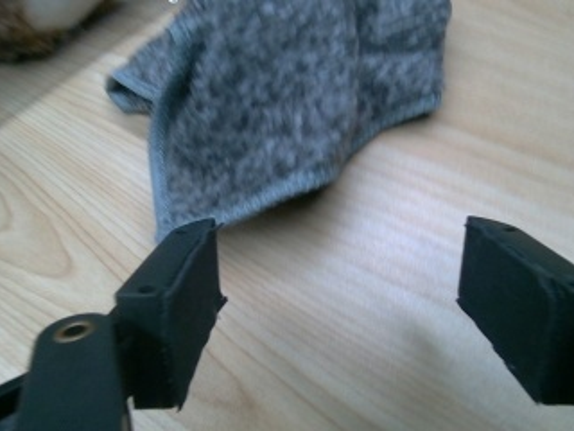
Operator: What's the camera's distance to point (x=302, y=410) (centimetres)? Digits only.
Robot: 11.2
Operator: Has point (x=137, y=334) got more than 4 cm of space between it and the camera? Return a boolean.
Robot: true
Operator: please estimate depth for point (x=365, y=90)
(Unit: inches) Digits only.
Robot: 6.3
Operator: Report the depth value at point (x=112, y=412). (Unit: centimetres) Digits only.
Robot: 5.0
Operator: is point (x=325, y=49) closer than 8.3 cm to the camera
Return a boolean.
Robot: false
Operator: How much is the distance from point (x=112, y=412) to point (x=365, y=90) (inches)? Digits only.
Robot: 5.7
